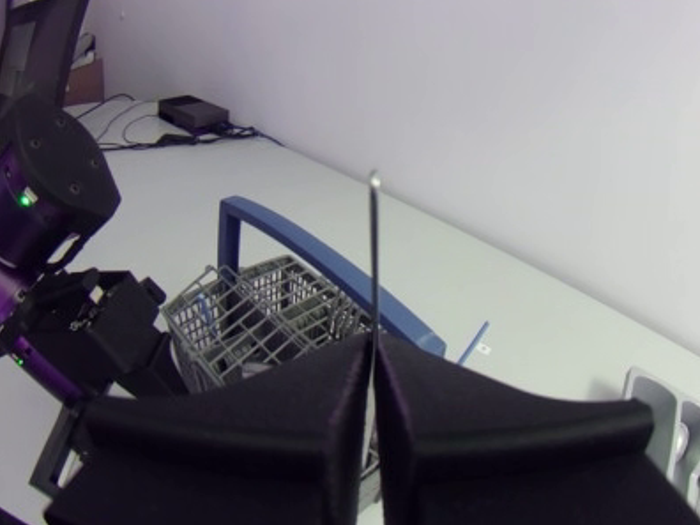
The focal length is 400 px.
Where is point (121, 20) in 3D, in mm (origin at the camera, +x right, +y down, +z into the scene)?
(-1118, -1118, 1426)

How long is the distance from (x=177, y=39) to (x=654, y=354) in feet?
5.24

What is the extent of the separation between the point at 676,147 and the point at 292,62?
841 mm

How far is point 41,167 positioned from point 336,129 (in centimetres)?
79.9

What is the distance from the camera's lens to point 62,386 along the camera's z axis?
166 mm

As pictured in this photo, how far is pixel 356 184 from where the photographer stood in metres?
0.86

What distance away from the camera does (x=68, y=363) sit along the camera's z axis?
6.32 inches

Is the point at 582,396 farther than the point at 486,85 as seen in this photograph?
No

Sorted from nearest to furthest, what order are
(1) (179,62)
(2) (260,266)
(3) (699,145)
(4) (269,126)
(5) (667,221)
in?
(2) (260,266) → (3) (699,145) → (5) (667,221) → (4) (269,126) → (1) (179,62)

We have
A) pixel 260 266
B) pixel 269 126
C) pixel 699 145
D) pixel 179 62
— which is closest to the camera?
pixel 260 266

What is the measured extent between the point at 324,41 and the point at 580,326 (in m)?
0.78

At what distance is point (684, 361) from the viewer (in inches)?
19.64

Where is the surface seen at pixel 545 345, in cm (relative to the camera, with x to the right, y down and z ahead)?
(27.7, 12.3, 52.0)

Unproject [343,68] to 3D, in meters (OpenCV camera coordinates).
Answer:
(-0.018, -0.421, 0.801)

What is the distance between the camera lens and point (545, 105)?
577 millimetres

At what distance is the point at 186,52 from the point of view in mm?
1154

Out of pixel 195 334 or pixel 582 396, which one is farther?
pixel 582 396

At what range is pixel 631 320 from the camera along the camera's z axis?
1.917 ft

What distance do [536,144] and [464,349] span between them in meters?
0.38

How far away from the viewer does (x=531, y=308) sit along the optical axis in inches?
23.12

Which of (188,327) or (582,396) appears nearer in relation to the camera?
(188,327)

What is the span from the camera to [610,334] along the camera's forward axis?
54.7cm

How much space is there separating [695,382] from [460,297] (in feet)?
1.47
